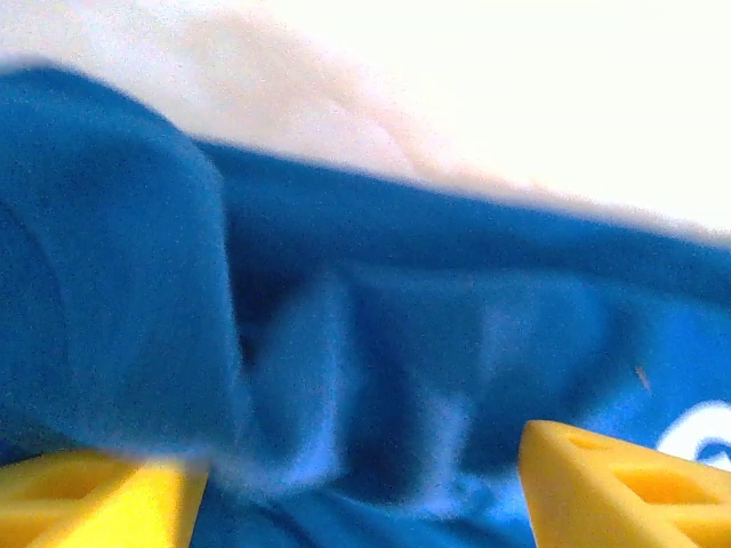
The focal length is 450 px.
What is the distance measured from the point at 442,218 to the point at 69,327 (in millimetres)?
84

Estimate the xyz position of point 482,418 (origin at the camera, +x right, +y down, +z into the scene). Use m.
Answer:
(0.027, 0.031, 0.099)

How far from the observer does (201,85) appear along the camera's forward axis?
9.8cm

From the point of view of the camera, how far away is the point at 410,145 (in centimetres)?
11.3

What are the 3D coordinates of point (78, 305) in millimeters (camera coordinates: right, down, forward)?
(-48, 5, 77)

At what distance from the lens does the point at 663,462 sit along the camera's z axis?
0.235ft

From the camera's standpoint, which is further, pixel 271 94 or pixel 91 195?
pixel 271 94

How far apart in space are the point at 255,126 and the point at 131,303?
4.8 centimetres

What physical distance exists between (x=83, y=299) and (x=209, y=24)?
0.064 meters

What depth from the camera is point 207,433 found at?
0.076 metres

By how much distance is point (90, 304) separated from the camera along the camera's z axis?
0.077m

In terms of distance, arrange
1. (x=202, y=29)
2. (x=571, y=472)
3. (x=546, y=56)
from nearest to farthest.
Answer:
(x=571, y=472)
(x=202, y=29)
(x=546, y=56)

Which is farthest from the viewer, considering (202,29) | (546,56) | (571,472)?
(546,56)

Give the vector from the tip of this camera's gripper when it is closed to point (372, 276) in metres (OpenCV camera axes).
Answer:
(0.003, -0.034, 0.009)

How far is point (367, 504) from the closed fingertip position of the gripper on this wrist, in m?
0.021

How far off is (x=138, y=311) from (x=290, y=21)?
0.238ft

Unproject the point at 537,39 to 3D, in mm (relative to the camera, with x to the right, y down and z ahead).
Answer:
(49, -65, 121)

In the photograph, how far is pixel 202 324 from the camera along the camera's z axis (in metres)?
0.078

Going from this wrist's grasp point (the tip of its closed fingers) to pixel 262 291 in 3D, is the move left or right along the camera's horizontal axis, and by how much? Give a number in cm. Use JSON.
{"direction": "left", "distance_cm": 2.2}

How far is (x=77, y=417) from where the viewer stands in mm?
74

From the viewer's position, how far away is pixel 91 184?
79mm

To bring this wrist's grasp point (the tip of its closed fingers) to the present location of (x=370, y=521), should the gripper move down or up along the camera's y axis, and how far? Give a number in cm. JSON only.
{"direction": "down", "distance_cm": 2.4}

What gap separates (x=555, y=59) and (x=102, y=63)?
0.372ft

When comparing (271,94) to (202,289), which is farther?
(271,94)

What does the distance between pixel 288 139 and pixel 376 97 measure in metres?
0.024

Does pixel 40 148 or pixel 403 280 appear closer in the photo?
pixel 40 148

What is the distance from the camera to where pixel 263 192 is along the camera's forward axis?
10.0cm
